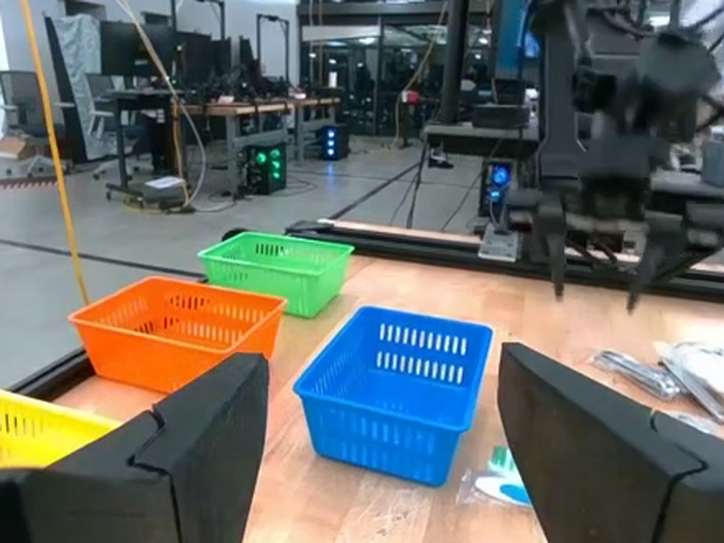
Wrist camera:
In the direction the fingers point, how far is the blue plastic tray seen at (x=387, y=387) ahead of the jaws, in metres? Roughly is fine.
about 0.29 m
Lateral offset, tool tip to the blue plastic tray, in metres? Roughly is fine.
right: 0.04 m
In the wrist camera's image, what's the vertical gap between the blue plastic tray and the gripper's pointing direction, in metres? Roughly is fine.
down: 0.19 m
